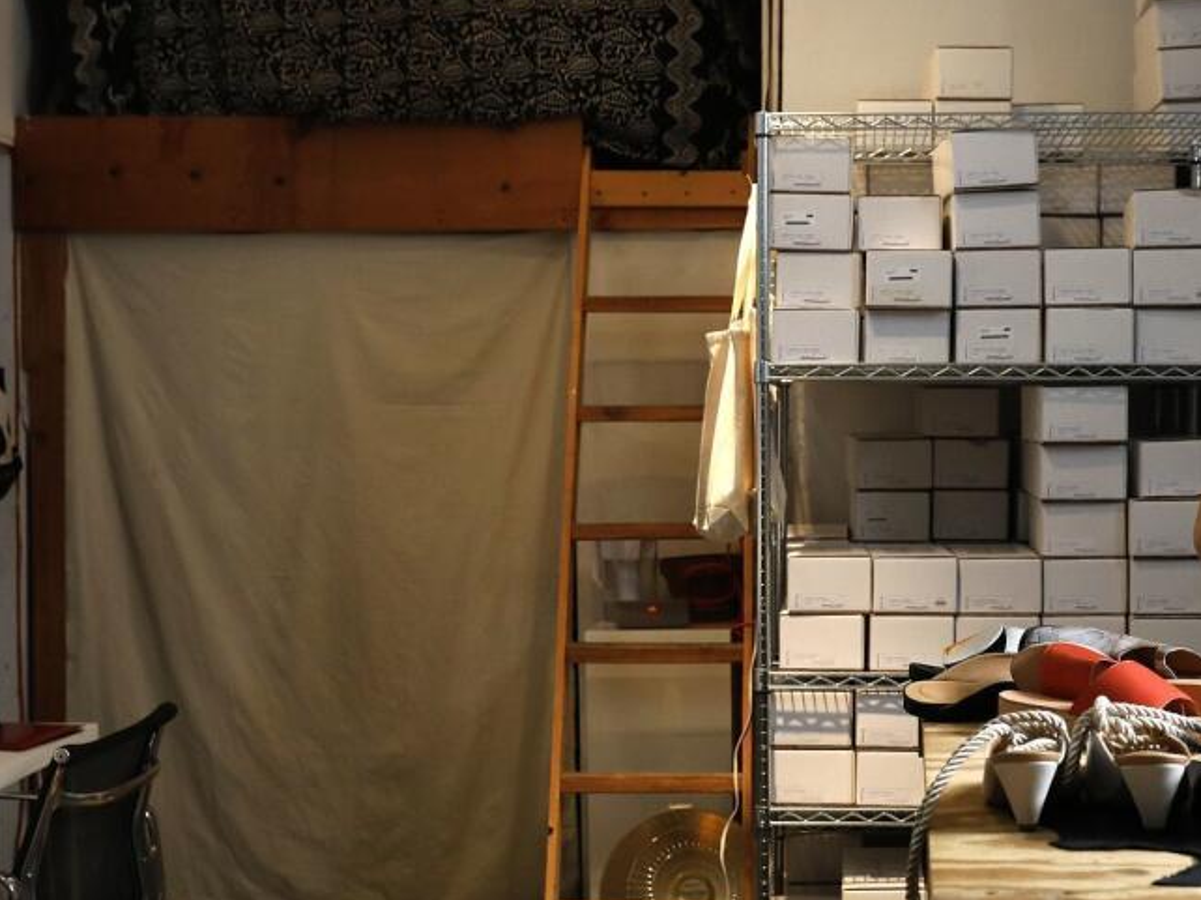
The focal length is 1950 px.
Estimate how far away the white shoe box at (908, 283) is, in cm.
359.2
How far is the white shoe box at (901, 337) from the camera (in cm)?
362.1
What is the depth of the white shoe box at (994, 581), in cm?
364.3
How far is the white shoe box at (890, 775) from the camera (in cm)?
373.6
